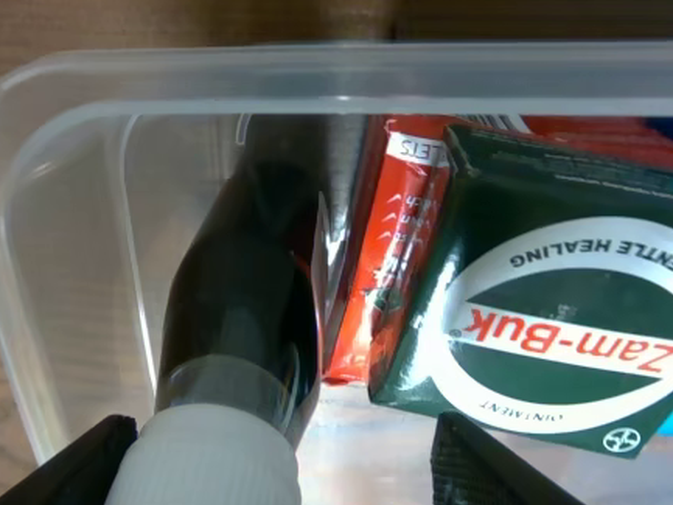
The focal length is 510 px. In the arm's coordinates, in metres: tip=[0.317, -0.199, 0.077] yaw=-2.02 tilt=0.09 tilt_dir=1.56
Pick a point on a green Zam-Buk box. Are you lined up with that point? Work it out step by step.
Green Zam-Buk box: pixel (591, 277)
Where the gripper would land: (293, 239)
Gap right in the picture: about 0.058 m
Gap up in the picture: about 0.030 m, after correcting for the viewing angle (in raw pixels, the point is below the landing spot)
Picture right, in the arm's axes = (cos(yaw), sin(yaw)) = (cos(-2.02), sin(-2.02)) = (-0.434, -0.901)
Picture up, in the arm's axes = (-sin(yaw), cos(yaw)) = (0.901, -0.434)
Move = gap right * picture right + gap up * picture up = 0.058 * (-0.434, -0.901) + 0.030 * (0.901, -0.434) = (0.002, -0.065) m
Target = tip + move = (0.317, -0.199) + (0.002, -0.065) = (0.319, -0.264) m
Length of the move = sqrt(0.002^2 + (-0.065)^2) = 0.065 m
Lined up (within 0.02 m)? 0.065 >= 0.02, so no
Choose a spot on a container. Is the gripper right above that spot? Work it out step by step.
Container: pixel (101, 134)
Where the gripper would land: (293, 239)
Gap right in the picture: about -0.062 m
Gap up in the picture: about 0.034 m
Picture right, in the arm's axes = (cos(yaw), sin(yaw)) = (cos(-2.02), sin(-2.02)) = (-0.434, -0.901)
Picture up, in the arm's axes = (-sin(yaw), cos(yaw)) = (0.901, -0.434)
Move = gap right * picture right + gap up * picture up = -0.062 * (-0.434, -0.901) + 0.034 * (0.901, -0.434) = (0.058, 0.041) m
Target = tip + move = (0.317, -0.199) + (0.058, 0.041) = (0.375, -0.158) m
Length of the move = sqrt(0.058^2 + 0.041^2) = 0.071 m
Lined up (within 0.02 m)? 0.071 >= 0.02, so no
